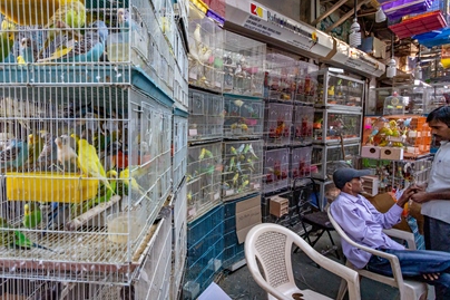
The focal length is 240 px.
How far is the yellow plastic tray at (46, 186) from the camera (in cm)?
77.8
